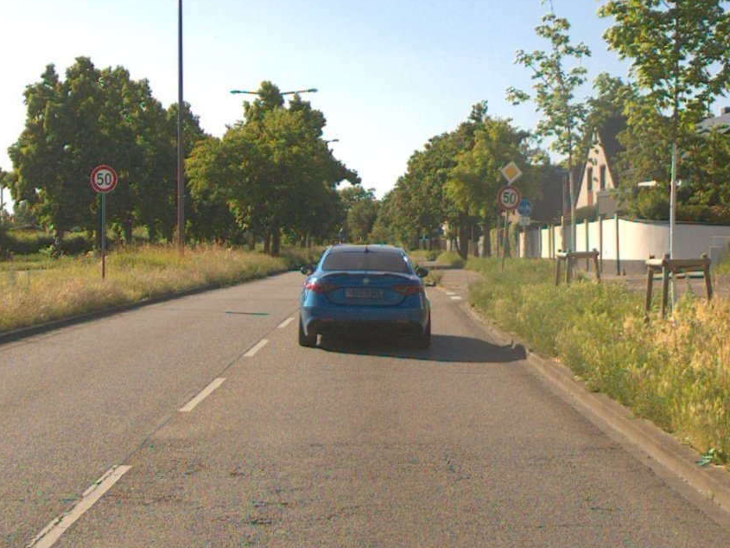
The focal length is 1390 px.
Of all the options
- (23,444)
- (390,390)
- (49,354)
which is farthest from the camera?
(49,354)

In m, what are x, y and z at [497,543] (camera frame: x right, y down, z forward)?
(0.68, 1.32, 7.23)

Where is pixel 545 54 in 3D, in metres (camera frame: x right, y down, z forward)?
(3.31, -3.85, 25.51)

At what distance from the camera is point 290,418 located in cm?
1190

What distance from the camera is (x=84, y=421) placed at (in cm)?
1162

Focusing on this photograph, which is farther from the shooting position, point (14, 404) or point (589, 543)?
point (14, 404)

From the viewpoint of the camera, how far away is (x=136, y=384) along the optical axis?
14.7 m

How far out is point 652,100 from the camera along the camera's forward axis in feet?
55.9

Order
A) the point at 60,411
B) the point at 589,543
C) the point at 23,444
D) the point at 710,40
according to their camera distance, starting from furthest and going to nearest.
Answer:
the point at 710,40, the point at 60,411, the point at 23,444, the point at 589,543

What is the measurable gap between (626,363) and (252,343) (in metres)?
8.23

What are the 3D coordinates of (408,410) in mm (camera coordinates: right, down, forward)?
(394, 1173, 12702)

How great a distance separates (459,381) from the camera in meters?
15.5

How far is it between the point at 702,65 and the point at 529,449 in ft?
26.2

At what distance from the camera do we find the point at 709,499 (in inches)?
341

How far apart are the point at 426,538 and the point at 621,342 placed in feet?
25.2

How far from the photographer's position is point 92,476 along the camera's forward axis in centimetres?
906

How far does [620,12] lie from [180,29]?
1555 inches

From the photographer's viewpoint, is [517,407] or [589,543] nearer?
[589,543]

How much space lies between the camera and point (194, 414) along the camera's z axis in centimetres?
1218

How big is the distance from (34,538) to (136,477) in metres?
1.89

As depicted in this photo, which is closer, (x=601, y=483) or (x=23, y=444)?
(x=601, y=483)

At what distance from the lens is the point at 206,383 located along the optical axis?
14819 mm

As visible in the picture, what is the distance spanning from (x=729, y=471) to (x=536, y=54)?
17.2 metres
